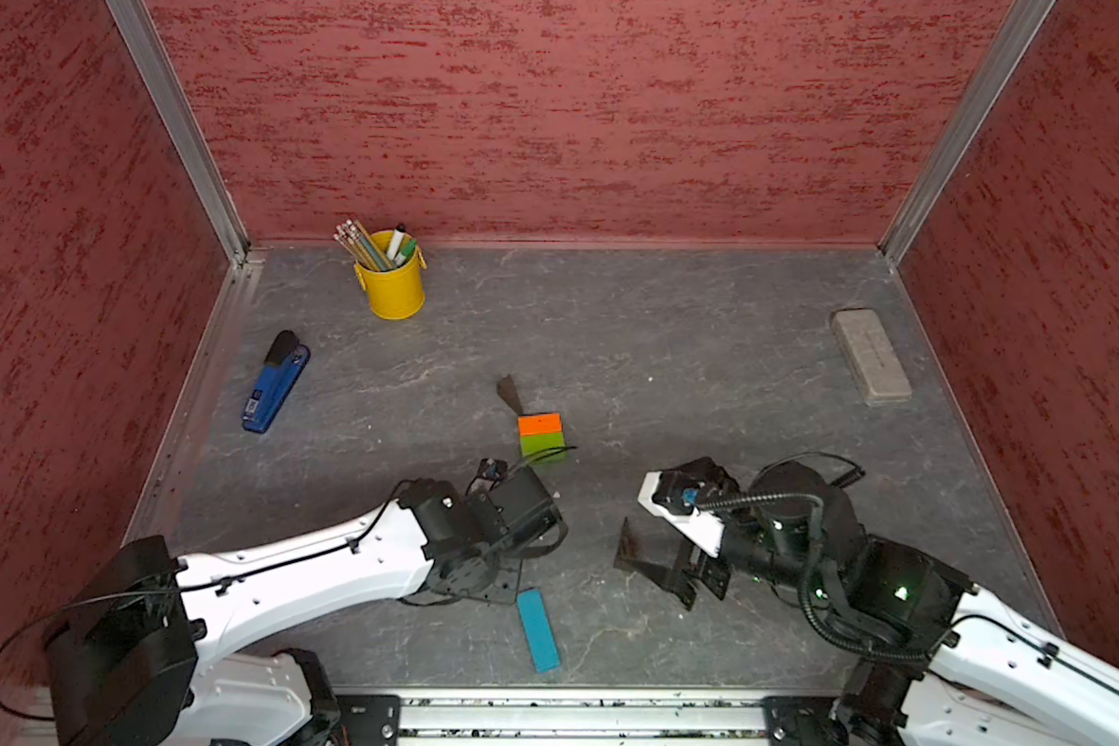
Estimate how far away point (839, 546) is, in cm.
55.2
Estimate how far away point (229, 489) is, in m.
0.942
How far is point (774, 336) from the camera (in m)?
1.121
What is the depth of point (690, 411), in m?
1.027
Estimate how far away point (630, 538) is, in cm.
88.6
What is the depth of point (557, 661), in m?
0.795
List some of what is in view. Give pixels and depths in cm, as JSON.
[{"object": "orange rectangular block", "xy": [536, 423], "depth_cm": 97.7}, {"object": "yellow pencil cup", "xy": [395, 294], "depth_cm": 110.9}, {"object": "teal long block", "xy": [532, 608], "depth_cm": 83.4}]
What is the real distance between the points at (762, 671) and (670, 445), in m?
0.303
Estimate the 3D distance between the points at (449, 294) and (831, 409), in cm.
63.5
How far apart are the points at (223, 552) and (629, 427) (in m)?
0.641
